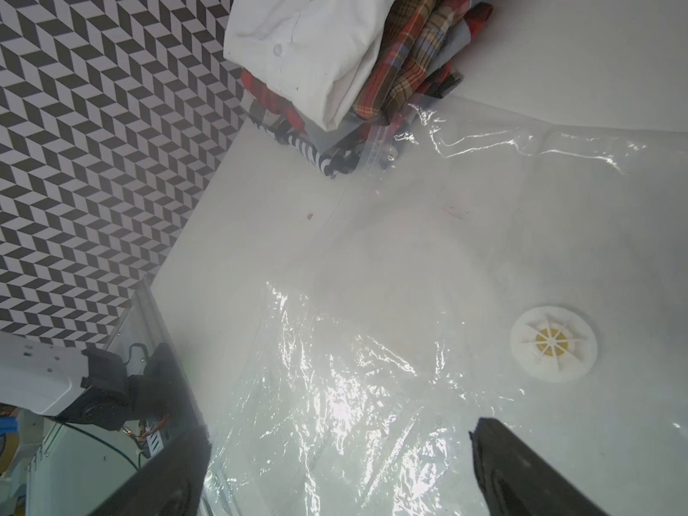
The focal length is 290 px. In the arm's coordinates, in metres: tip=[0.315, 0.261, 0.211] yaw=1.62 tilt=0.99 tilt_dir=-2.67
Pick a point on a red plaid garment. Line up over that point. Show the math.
Red plaid garment: at (411, 62)
Spot straight below the gripper: (430, 406)
Error right in the picture: about 0.041 m (measured in the arm's xy plane; from this camera angle, the point appears left of the landing spot)
Error up in the picture: about 0.301 m
Picture right, in the arm's axes = (cos(yaw), sin(yaw)) = (cos(1.62), sin(1.62)) = (-0.049, 0.999)
Picture up, in the arm's axes = (-sin(yaw), cos(yaw)) = (-0.999, -0.049)
Move = error right * picture right + error up * picture up = 0.041 * (-0.049, 0.999) + 0.301 * (-0.999, -0.049) = (-0.303, 0.026) m
Target = tip + move = (0.315, 0.261) + (-0.303, 0.026) = (0.012, 0.287) m
Length of the move = sqrt((-0.303)^2 + 0.026^2) = 0.304 m
Already lined up (within 0.02 m)? 0.304 >= 0.02, so no
